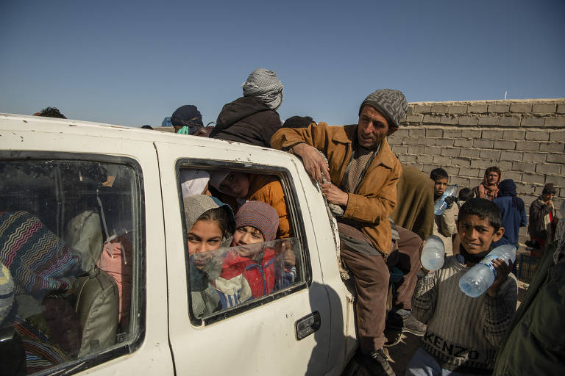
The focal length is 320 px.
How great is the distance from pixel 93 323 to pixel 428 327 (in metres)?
1.93

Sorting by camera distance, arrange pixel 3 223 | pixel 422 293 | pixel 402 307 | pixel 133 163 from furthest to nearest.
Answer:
pixel 402 307
pixel 422 293
pixel 133 163
pixel 3 223

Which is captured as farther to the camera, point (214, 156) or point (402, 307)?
point (402, 307)

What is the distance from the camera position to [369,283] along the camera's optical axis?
6.48 ft

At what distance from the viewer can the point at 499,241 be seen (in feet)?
15.7

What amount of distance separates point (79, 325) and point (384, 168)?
6.16ft

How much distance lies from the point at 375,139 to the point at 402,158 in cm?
749

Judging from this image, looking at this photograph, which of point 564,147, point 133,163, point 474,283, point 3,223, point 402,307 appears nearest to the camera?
point 3,223

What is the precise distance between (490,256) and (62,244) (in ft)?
6.66

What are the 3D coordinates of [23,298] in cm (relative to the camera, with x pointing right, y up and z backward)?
(-71, -31, -88)

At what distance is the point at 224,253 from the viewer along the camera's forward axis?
4.54ft

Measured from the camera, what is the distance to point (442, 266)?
6.88ft

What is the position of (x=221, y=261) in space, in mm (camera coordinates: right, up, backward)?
(-261, -315, -1374)

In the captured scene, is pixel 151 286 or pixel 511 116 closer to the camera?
pixel 151 286

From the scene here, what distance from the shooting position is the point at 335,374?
1771mm

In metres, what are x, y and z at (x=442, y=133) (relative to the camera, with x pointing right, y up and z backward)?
(4.21, 1.44, -8.42)

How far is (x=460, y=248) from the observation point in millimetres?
2115

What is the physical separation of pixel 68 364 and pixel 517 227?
609cm

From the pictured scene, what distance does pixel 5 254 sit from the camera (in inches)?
34.8

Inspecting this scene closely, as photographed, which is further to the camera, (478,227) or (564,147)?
(564,147)

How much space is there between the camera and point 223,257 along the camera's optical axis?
1378mm

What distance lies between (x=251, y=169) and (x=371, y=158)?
1.03 meters

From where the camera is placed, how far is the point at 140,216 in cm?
107
